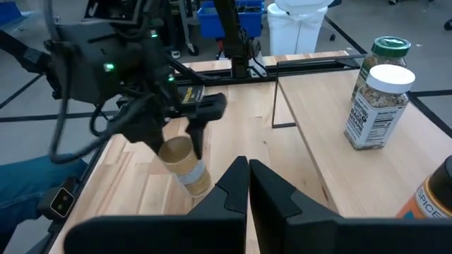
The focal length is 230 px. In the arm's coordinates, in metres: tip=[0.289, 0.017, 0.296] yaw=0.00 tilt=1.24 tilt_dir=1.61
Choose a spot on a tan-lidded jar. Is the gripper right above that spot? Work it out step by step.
Tan-lidded jar: pixel (178, 157)
Spot straight below the gripper: below the image
Error right in the image ≈ -0.104 m
Error up in the image ≈ 0.169 m
Image right, in the arm's axes = (cos(yaw), sin(yaw)) = (cos(0.00), sin(0.00)) = (1.000, 0.000)
Image up, in the arm's axes = (-sin(yaw), cos(yaw)) = (0.000, 1.000)
Move = error right × image right + error up × image up = -0.104 × (1.000, 0.000) + 0.169 × (0.000, 1.000) = (-0.104, 0.169) m
New position = tip + move = (0.289, 0.017) + (-0.104, 0.169) = (0.185, 0.186) m
Distance to move = √((-0.104)² + 0.169²) = 0.198 m
Lined up (within 0.02 m)? 0.198 ≥ 0.02, so no
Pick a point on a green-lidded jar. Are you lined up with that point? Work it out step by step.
Green-lidded jar: pixel (390, 49)
Spot straight below the gripper: below the image
Error right in the image ≈ 0.205 m
Error up in the image ≈ 0.234 m
Image right, in the arm's axes = (cos(yaw), sin(yaw)) = (cos(0.00), sin(0.00)) = (1.000, 0.000)
Image up, in the arm's axes = (-sin(yaw), cos(yaw)) = (0.000, 1.000)
Move = error right × image right + error up × image up = 0.205 × (1.000, 0.000) + 0.234 × (0.000, 1.000) = (0.205, 0.234) m
New position = tip + move = (0.289, 0.017) + (0.205, 0.234) = (0.494, 0.251) m
Distance to move = √(0.205² + 0.234²) = 0.311 m
Lined up (within 0.02 m)? 0.311 ≥ 0.02, so no
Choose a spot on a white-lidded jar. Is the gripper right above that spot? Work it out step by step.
White-lidded jar: pixel (380, 101)
Spot straight below the gripper: below the image
Error right in the image ≈ 0.159 m
Error up in the image ≈ 0.151 m
Image right, in the arm's axes = (cos(yaw), sin(yaw)) = (cos(0.00), sin(0.00)) = (1.000, 0.000)
Image up, in the arm's axes = (-sin(yaw), cos(yaw)) = (0.000, 1.000)
Move = error right × image right + error up × image up = 0.159 × (1.000, 0.000) + 0.151 × (0.000, 1.000) = (0.159, 0.151) m
New position = tip + move = (0.289, 0.017) + (0.159, 0.151) = (0.448, 0.168) m
Distance to move = √(0.159² + 0.151²) = 0.219 m
Lined up (within 0.02 m)? 0.219 ≥ 0.02, so no
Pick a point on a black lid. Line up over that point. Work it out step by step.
Black lid: pixel (440, 183)
Spot straight below the gripper: below the image
Error right in the image ≈ 0.133 m
Error up in the image ≈ 0.027 m
Image right, in the arm's axes = (cos(yaw), sin(yaw)) = (cos(0.00), sin(0.00)) = (1.000, 0.000)
Image up, in the arm's axes = (-sin(yaw), cos(yaw)) = (0.000, 1.000)
Move = error right × image right + error up × image up = 0.133 × (1.000, 0.000) + 0.027 × (0.000, 1.000) = (0.133, 0.027) m
New position = tip + move = (0.289, 0.017) + (0.133, 0.027) = (0.422, 0.044) m
Distance to move = √(0.133² + 0.027²) = 0.136 m
Already lined up (within 0.02 m)? 0.136 ≥ 0.02, so no
